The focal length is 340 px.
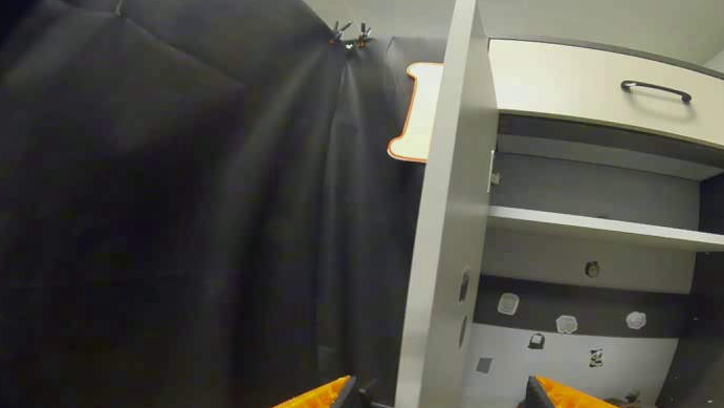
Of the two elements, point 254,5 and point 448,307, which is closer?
point 448,307

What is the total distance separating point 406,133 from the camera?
2.826ft

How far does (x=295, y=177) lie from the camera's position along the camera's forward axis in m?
0.84

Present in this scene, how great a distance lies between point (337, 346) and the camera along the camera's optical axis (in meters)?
0.89

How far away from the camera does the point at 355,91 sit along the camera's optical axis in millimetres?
951

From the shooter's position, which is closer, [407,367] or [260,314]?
[407,367]

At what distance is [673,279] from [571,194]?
321 mm

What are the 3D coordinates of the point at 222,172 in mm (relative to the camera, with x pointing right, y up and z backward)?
(-273, 72, -610)

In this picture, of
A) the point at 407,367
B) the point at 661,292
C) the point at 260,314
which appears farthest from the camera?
the point at 260,314

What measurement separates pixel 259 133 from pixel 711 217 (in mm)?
952

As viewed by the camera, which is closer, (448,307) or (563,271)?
(448,307)

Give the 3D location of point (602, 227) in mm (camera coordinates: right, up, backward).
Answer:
(296, -28, -337)

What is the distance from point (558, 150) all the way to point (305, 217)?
2.093ft

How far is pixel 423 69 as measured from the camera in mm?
861

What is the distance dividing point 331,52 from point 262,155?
436mm

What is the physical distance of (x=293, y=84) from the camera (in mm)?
773

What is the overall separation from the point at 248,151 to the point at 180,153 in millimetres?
177

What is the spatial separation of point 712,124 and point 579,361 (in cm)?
58.7

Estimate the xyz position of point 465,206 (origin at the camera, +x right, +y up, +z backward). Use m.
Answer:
(0.071, -0.001, -0.224)

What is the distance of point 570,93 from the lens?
372mm

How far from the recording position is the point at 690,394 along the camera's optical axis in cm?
28.6

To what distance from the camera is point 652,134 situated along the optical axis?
1.059 feet

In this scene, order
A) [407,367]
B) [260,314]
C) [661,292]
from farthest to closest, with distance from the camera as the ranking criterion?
[260,314] > [661,292] > [407,367]
